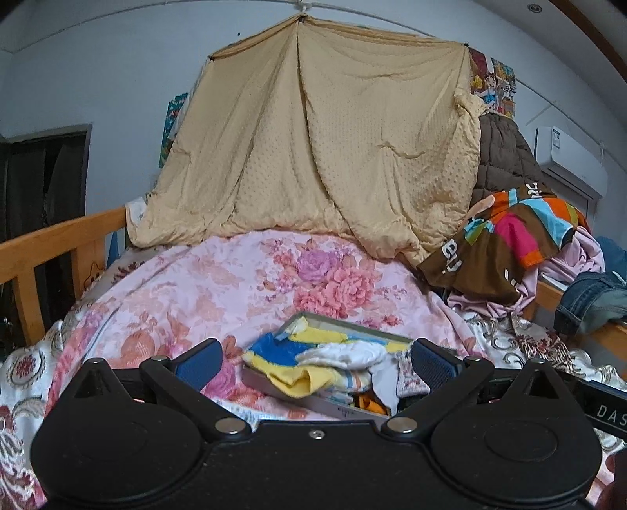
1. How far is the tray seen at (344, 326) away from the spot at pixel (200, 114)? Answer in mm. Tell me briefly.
Close to 1030mm.
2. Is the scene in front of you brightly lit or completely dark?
Brightly lit
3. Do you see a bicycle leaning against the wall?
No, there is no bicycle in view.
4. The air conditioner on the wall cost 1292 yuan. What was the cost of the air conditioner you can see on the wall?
The air conditioner cost 1292 yuan.
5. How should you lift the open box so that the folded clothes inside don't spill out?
Keep it level and support its base
